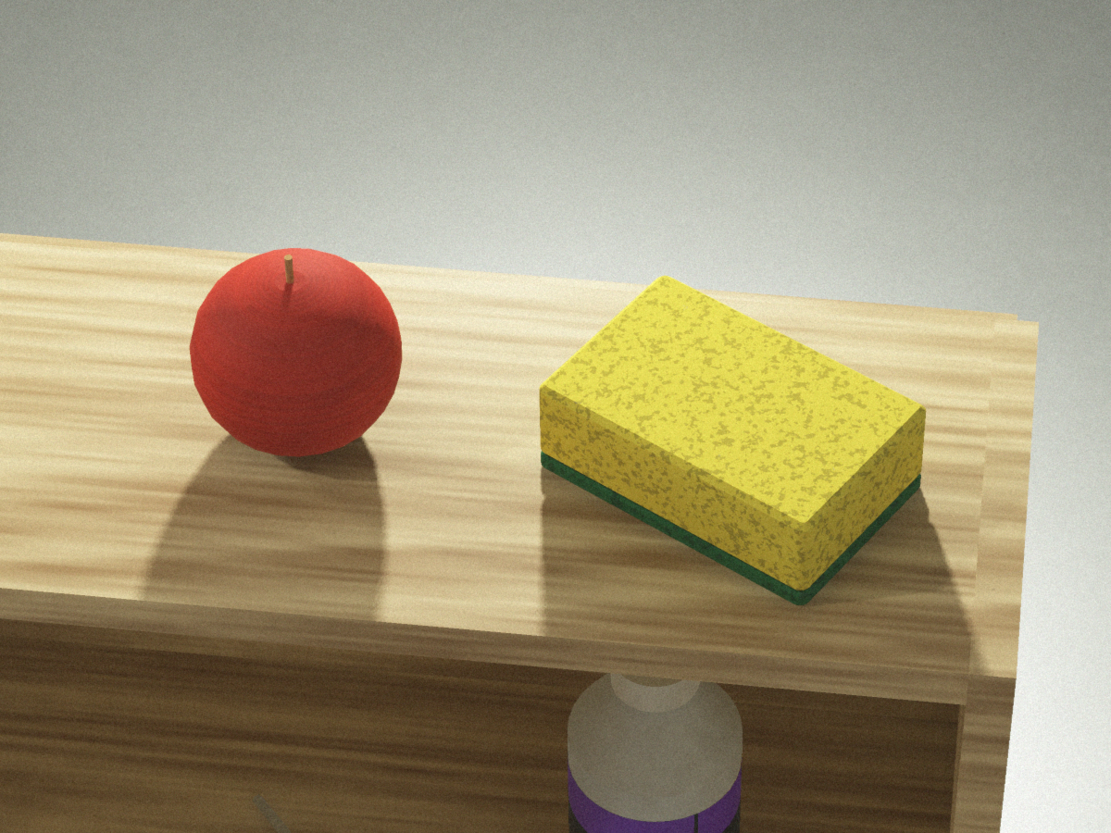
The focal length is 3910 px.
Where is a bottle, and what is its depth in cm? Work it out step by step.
Location: (654, 757)
Edge pixels: (567, 752), (741, 752)
Apparent span = 741 − 567 = 174 px
Actual span ≈ 5.9 cm
Distance = focal length × actual span ÷ apparent span = 3910 × 5.9 ÷ 174 = 132.6 cm
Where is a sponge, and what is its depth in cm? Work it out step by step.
Location: (731, 438)
Edge pixels: (577, 351), (887, 520)
Apparent span = √((887 − 577)² + (520 − 351)²) = 353 px
Actual span ≈ 11.2 cm
Distance = focal length × actual span ÷ apparent span = 3910 × 11.2 ÷ 353 = 124.1 cm
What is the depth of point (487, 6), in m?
2.10
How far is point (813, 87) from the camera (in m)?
2.05
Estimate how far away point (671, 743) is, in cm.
131.2
